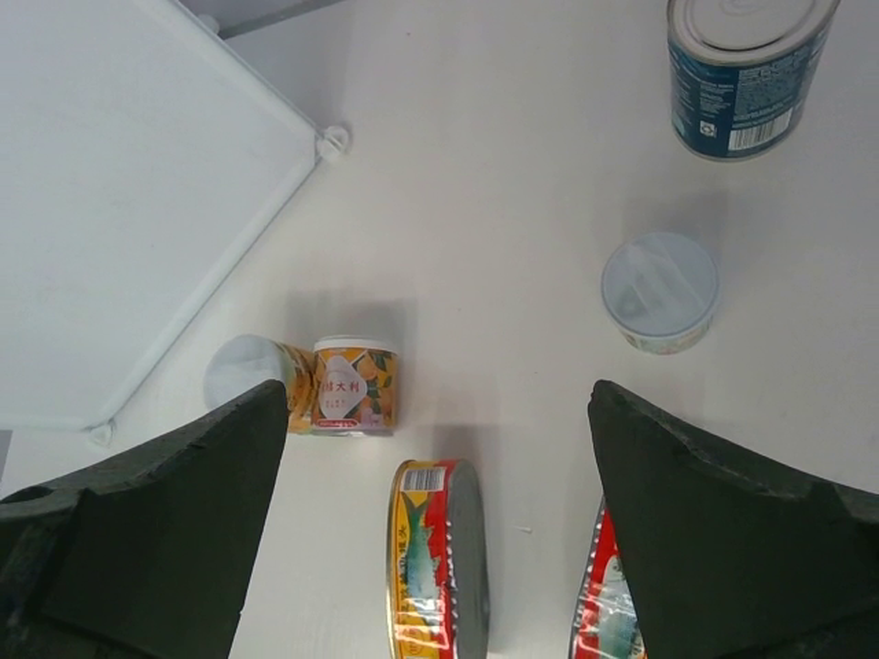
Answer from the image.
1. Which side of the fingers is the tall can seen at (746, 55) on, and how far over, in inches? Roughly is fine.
7 inches right
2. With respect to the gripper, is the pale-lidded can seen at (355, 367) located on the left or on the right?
Left
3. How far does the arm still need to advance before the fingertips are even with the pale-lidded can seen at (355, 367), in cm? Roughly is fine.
~15 centimeters
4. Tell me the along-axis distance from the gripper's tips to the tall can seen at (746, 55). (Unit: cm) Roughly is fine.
~22 centimeters
